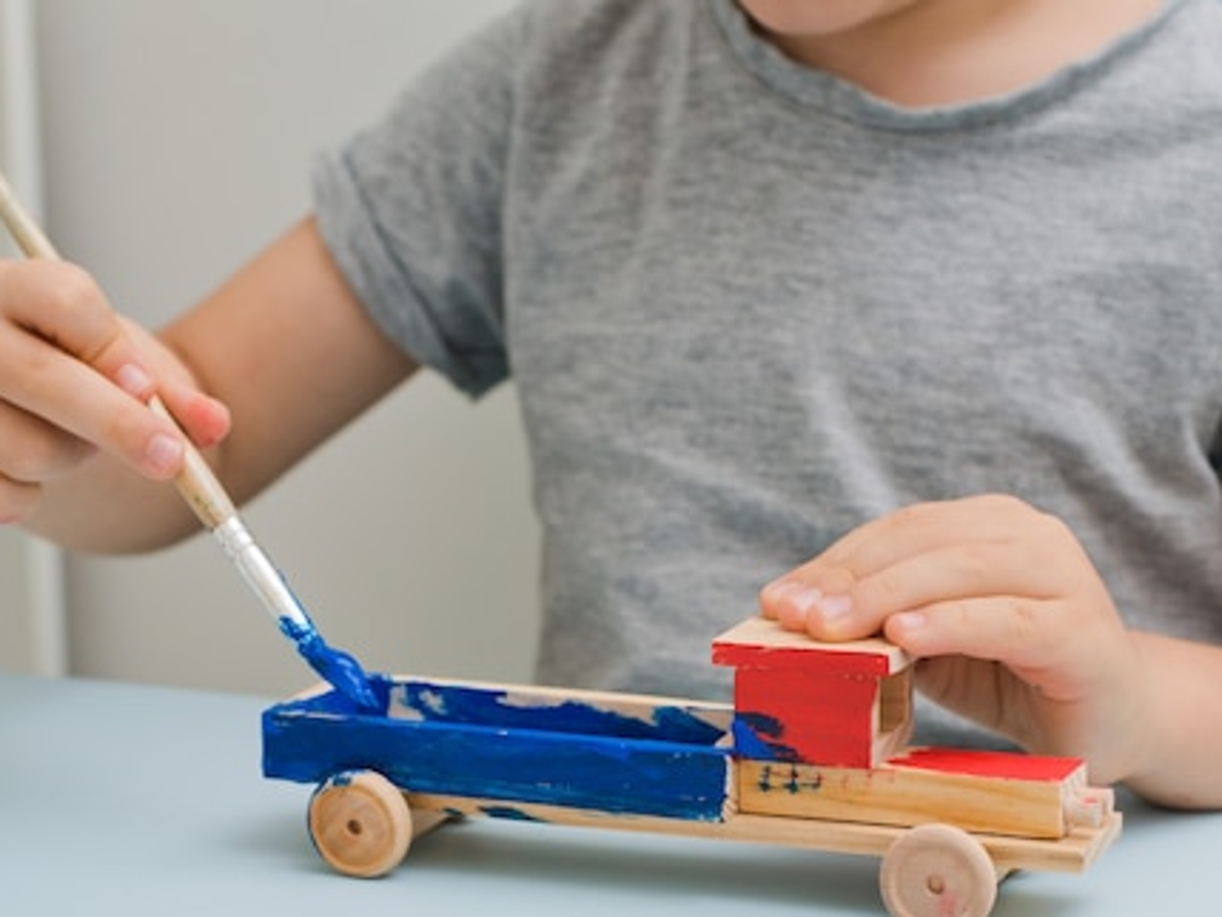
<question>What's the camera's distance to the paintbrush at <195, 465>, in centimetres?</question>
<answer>109 centimetres</answer>
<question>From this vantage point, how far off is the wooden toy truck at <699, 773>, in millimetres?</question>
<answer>1019 millimetres</answer>
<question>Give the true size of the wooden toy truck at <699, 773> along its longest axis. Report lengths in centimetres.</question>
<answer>22 centimetres</answer>
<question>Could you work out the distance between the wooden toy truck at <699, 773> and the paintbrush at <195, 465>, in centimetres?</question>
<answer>17 centimetres</answer>
